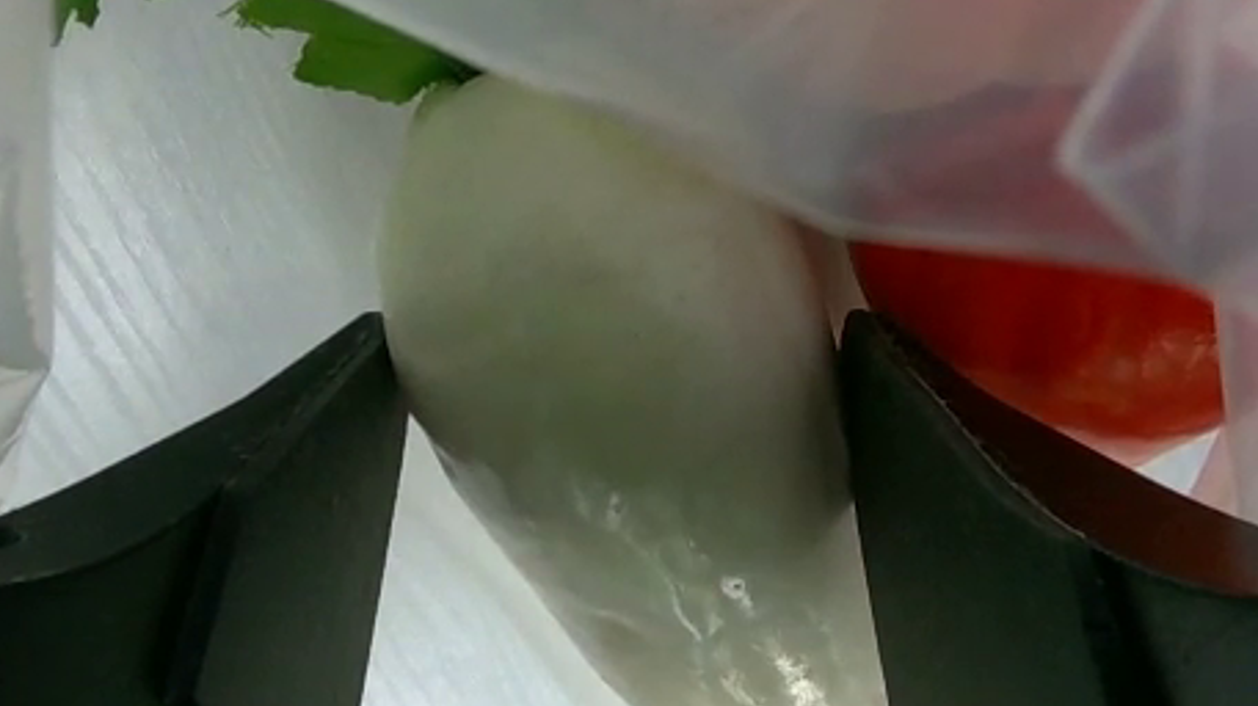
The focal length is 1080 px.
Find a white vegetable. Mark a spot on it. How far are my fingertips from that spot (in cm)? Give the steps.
Where the fingertips would meet: at (622, 342), depth: about 14.9 cm
White vegetable: at (602, 271), depth: about 11.4 cm
Forward = object depth - fingertip depth = 11.4 - 14.9 = -3.5 cm
Right of the fingertips: about -0.2 cm
Down from the fingertips: about -1.2 cm
Straight-line distance = sqrt(forward^2 + right^2 + down^2) = sqrt((-3.5)^2 + (-0.2)^2 + (-1.2)^2) = 3.7 cm
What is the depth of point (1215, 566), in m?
0.065
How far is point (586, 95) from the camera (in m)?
0.118
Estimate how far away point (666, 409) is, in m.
0.117
